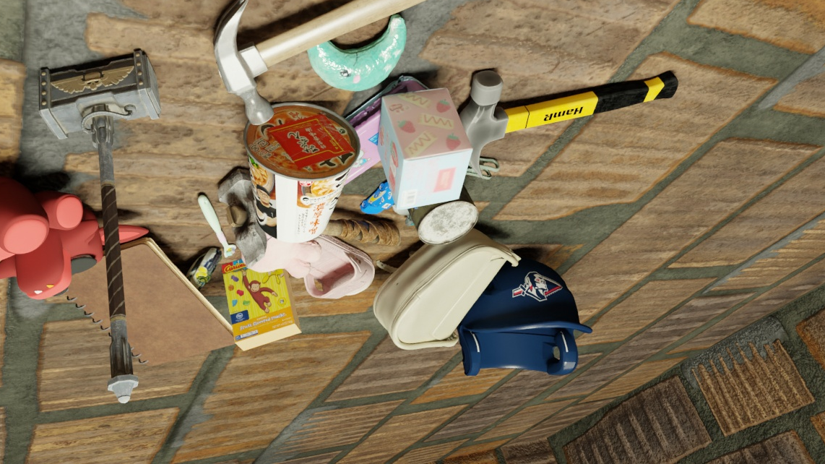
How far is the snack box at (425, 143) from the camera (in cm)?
74.2
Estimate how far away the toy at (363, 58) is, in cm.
68.7
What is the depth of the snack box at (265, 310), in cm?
98.2
